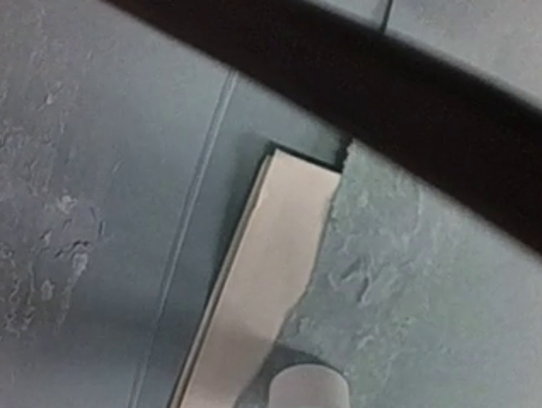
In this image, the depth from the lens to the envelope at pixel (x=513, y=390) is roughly 11.8 cm.
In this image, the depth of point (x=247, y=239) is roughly 11.6 cm.
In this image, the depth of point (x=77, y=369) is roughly 13.4 cm.
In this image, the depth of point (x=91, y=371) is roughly 13.3 cm.
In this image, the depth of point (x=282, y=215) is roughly 11.3 cm.
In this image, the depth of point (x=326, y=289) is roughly 11.7 cm.
